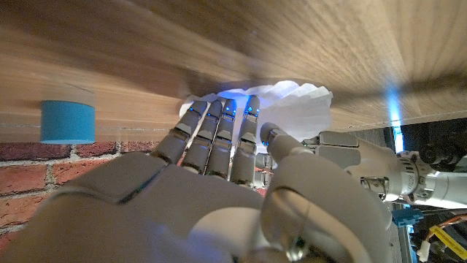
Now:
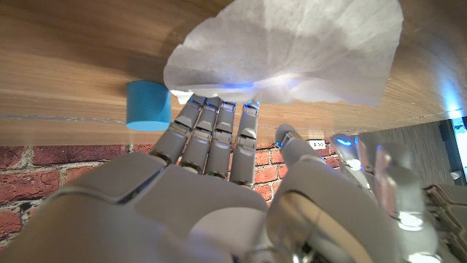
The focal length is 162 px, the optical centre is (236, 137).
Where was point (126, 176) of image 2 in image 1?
on the gripper
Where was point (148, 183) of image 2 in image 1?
on the gripper
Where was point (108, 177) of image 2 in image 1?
on the gripper
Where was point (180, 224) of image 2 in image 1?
on the gripper
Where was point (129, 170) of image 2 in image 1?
on the gripper
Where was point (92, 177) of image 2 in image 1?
on the gripper
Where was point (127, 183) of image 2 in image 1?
on the gripper
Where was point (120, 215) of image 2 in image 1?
on the gripper
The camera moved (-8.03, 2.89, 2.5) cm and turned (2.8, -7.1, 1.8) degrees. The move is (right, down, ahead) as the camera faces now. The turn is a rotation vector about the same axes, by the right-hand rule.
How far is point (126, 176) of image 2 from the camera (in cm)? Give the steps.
In image 1: it moves with the camera, so can't triangulate
Depth ≈ 6.3 cm
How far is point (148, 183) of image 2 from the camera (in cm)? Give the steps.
In image 1: it moves with the camera, so can't triangulate
Depth ≈ 6.5 cm
